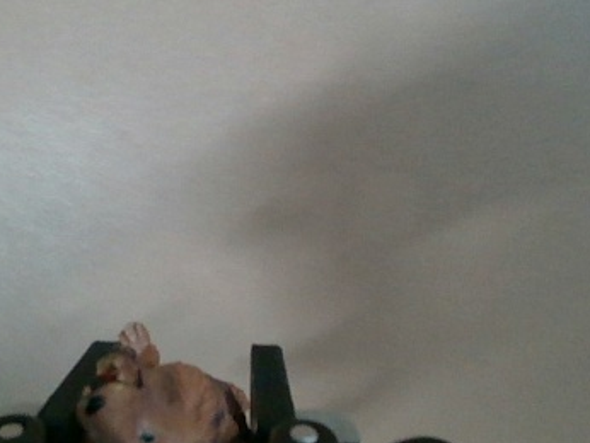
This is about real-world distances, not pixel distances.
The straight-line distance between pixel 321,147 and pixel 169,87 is 5.6 cm.
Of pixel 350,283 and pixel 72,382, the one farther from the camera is pixel 350,283.
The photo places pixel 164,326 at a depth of 24.6 cm.
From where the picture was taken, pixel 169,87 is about 22.0 cm away.
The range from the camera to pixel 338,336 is 24.7 cm.
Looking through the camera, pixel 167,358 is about 25.0 cm away.
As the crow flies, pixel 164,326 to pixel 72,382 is 10.7 cm.
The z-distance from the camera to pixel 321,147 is 22.6 cm.
